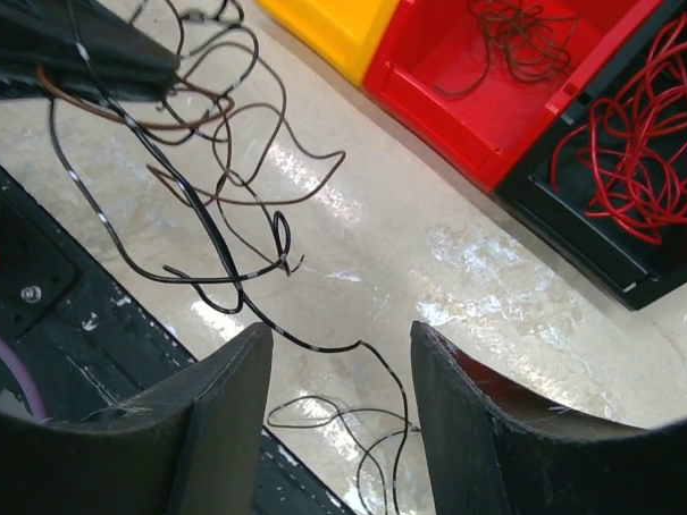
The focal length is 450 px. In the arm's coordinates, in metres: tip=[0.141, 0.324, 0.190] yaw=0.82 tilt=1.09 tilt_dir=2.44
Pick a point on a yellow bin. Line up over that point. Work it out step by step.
Yellow bin: at (343, 28)
Where the gripper would land: (365, 355)
Offset right in the image ≈ -0.011 m
Offset up in the image ≈ 0.221 m
Image right, in the arm's axes = (cos(yaw), sin(yaw)) = (cos(0.82), sin(0.82)) = (0.682, 0.731)
Image up, in the arm's axes = (-sin(yaw), cos(yaw)) = (-0.731, 0.682)
Move = offset right · image right + offset up · image up = -0.011 · (0.682, 0.731) + 0.221 · (-0.731, 0.682) = (-0.169, 0.143) m
Goal = tip + move = (0.141, 0.324) + (-0.169, 0.143) = (-0.028, 0.467) m
Length of the move = √((-0.169)² + 0.143²) = 0.221 m
Lined up before the move (within 0.02 m)? 0.221 ≥ 0.02, so no
